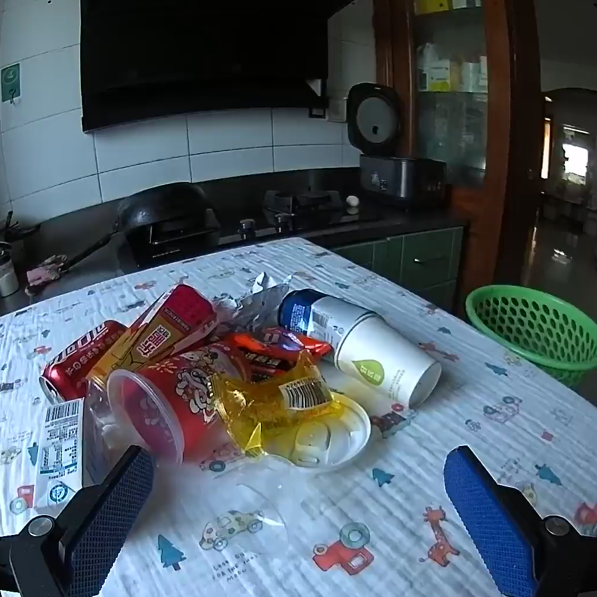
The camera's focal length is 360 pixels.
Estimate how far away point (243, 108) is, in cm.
110.1
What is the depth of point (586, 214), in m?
4.035
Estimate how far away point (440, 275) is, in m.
1.232
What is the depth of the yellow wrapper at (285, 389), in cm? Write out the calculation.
Actual span ≈ 8.2 cm
Endpoints: (224, 421), (319, 372)
Span in pixels = √((319 − 224)² + (421 − 372)²) = 107 px
Depth = focal length × actual span / span in pixels = 360 × 8.2 / 107 = 27.6 cm
